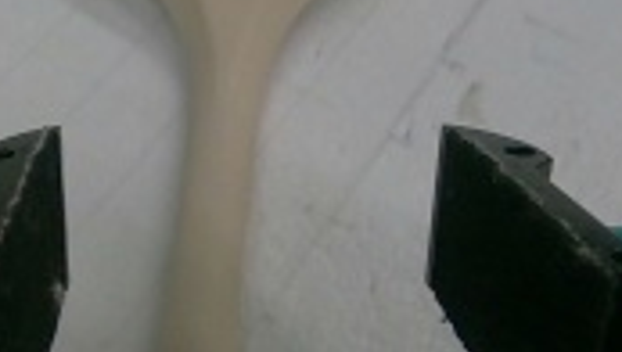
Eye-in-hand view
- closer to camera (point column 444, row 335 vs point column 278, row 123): Point column 444, row 335.
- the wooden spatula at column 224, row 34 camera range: 6.4 inches.
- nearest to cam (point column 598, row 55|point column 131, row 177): Point column 131, row 177.
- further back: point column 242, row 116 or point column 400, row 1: Point column 400, row 1.
